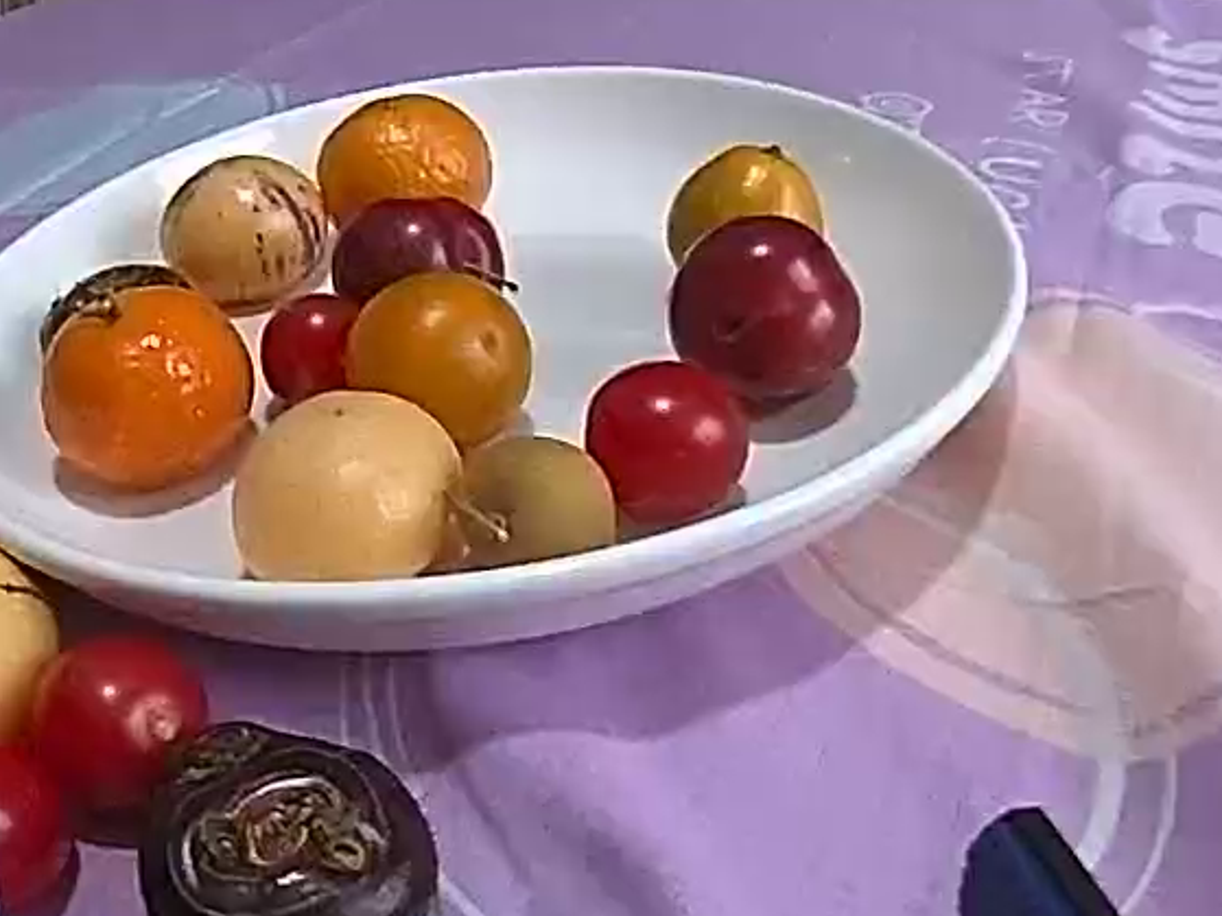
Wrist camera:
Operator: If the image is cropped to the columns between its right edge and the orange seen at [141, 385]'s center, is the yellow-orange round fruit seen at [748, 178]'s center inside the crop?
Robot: yes
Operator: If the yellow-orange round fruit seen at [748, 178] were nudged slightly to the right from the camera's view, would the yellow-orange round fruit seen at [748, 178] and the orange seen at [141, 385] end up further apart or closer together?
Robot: further apart
